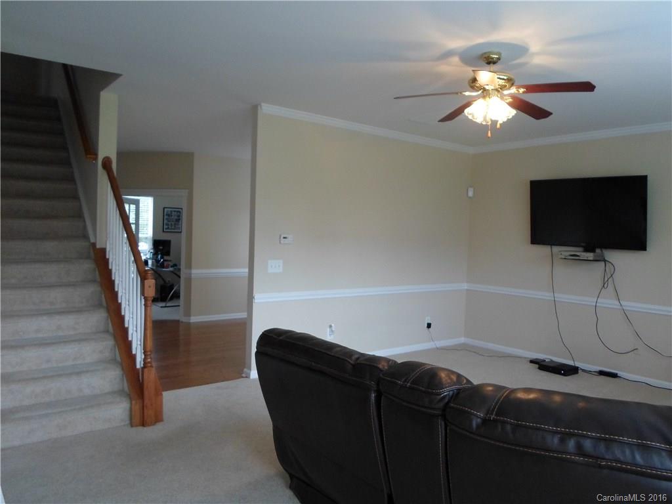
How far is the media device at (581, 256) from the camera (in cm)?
542.0
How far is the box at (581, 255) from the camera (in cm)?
542.0
